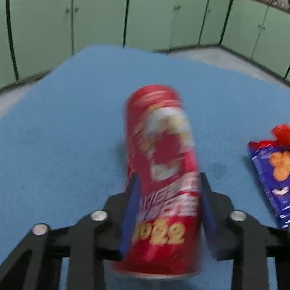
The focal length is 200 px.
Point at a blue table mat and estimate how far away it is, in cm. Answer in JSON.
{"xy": [20, 162], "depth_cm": 16.1}
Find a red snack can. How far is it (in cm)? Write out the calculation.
Pixel: (163, 178)
Edges: (128, 179), (200, 184)
Size in the image = sqrt((200 - 128)^2 + (184 - 179)^2) = 72 px
True size ≈ 3.9 cm
Depth = focal length * true size / size in the image = 200 * 3.9 / 72 = 10.8 cm
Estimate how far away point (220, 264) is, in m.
0.125
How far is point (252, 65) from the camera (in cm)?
205.3
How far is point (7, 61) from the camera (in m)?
0.900
